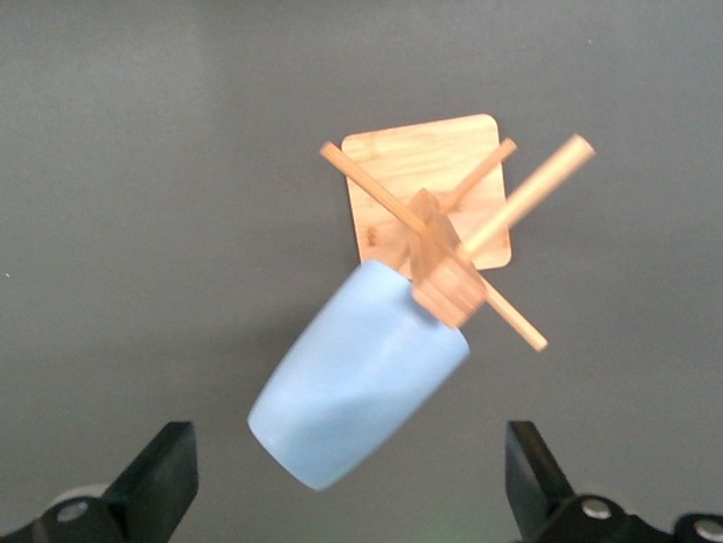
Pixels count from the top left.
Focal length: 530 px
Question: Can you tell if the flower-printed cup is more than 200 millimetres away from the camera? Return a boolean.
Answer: Not in view

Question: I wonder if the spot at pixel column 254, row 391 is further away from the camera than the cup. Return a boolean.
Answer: True

